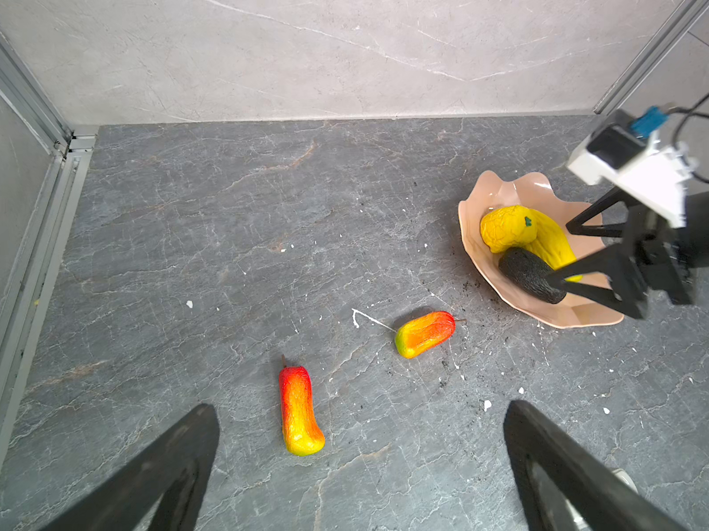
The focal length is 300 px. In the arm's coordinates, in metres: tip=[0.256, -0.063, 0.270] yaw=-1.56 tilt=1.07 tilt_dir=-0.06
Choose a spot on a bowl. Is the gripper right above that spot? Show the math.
Bowl: pixel (577, 312)
Going straight down, the gripper lands at: (328, 459)
Gap right in the picture ≈ 0.329 m
Gap up in the picture ≈ 0.155 m
Picture right, in the arm's axes = (cos(yaw), sin(yaw)) = (cos(-1.56), sin(-1.56)) = (0.011, -1.000)
Picture up, in the arm's axes = (-sin(yaw), cos(yaw)) = (1.000, 0.011)
Move = gap right × picture right + gap up × picture up = 0.329 × (0.011, -1.000) + 0.155 × (1.000, 0.011) = (0.159, -0.327) m
Target = tip + move = (0.256, -0.063) + (0.159, -0.327) = (0.415, -0.390) m
Distance to move = √(0.159² + (-0.327)²) = 0.364 m
Lined up (within 0.02 m)? 0.364 ≥ 0.02, so no
